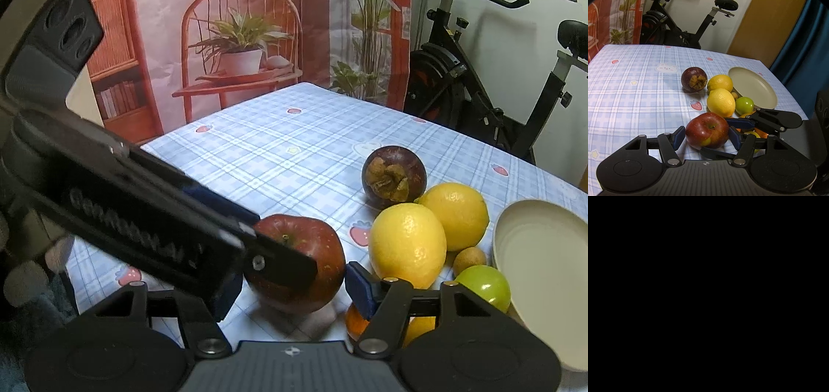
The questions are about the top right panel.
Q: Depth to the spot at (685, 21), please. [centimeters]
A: 102.5cm.
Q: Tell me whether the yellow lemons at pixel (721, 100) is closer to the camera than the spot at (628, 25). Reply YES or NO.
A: YES.
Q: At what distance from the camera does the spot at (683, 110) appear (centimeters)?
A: 22.8cm.
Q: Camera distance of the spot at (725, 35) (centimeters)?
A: 111.9cm.
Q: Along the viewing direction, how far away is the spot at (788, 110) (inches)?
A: 14.5in.
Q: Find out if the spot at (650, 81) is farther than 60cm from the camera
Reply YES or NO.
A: NO.
